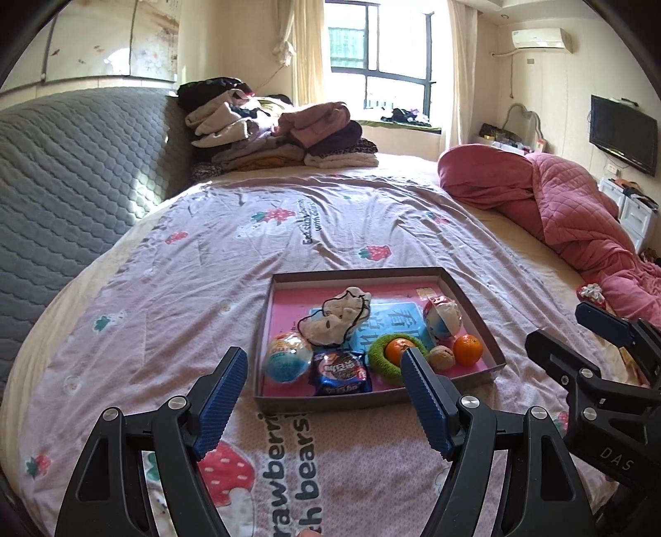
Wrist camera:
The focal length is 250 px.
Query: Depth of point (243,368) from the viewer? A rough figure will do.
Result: 111 millimetres
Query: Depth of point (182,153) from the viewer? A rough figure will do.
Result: 1021 millimetres
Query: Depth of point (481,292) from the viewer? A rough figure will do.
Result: 413 millimetres
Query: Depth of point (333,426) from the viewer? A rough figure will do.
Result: 238 millimetres
